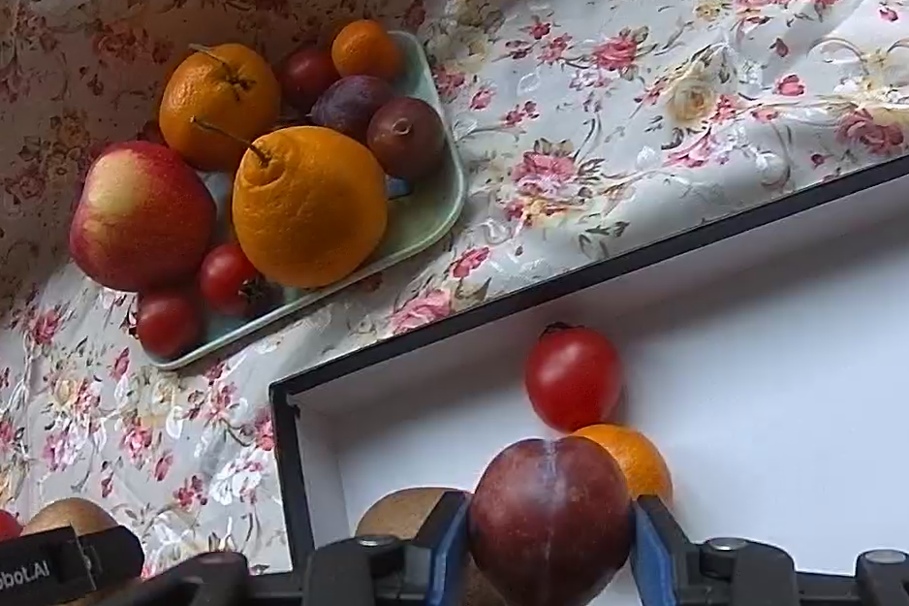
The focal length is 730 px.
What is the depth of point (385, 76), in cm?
33.8
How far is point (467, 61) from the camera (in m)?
0.35
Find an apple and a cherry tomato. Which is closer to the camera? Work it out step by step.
Apple: pixel (144, 216), depth ≈ 28.7 cm
Cherry tomato: pixel (575, 366), depth ≈ 24.1 cm
Comparison: 24.1 < 28.7
Closer to the camera: cherry tomato
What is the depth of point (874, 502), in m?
0.23
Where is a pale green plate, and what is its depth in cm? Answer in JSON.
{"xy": [424, 216], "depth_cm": 31.2}
